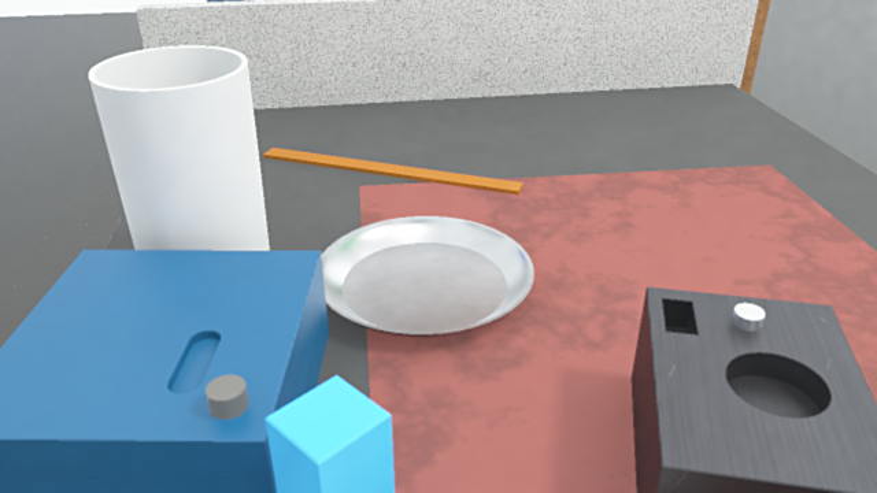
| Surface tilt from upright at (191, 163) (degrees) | 1 |
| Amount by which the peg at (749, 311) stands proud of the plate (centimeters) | 0.7 |
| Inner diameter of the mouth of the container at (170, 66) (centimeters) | 8.7 |
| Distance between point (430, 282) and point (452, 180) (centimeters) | 17.1 |
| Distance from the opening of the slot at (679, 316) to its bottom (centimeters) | 1.8 |
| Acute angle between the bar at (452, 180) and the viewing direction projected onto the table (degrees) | 71 |
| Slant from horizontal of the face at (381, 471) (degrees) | 90 |
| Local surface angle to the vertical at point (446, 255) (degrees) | 90 |
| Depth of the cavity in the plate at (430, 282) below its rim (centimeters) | 1.3 |
